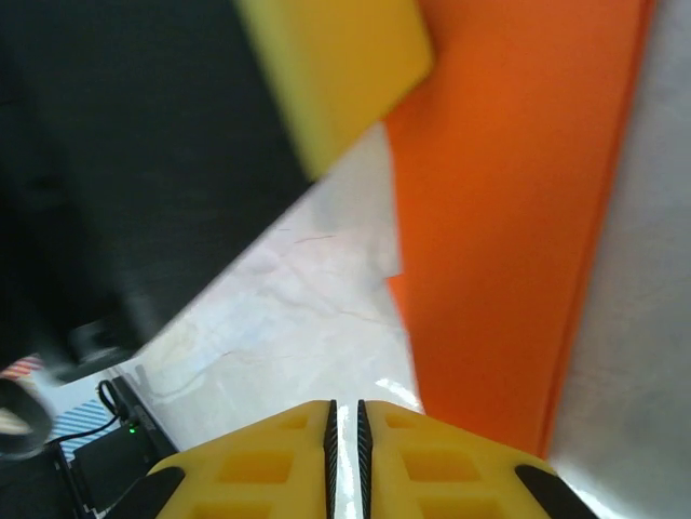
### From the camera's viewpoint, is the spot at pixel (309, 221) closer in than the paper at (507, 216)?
Nope

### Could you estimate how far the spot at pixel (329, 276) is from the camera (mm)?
127mm

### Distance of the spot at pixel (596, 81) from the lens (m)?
0.063m

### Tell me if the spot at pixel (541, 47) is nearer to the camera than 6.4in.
Yep

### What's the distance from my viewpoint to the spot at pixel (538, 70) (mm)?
68mm

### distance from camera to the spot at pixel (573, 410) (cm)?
8.1cm

